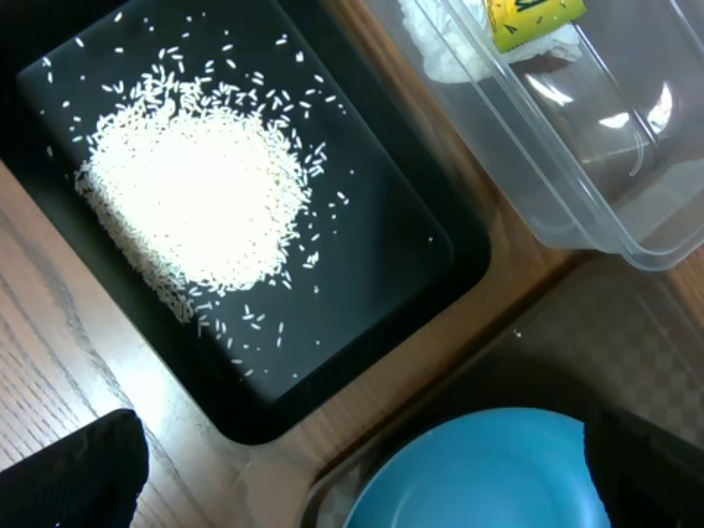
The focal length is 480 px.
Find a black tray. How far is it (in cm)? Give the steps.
Pixel: (407, 251)
Opposite edges: (84, 260), (350, 47)
Apparent span = √((350 - 84)² + (260 - 47)²) = 341 px
Actual span ≈ 20.4 cm
Distance = focal length × actual span / apparent span = 480 × 20.4 / 341 = 28.7 cm
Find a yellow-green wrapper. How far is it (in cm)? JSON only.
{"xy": [524, 22], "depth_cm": 27.4}
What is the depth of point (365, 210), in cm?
30.5
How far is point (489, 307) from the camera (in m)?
0.319
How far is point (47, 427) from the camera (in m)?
0.281
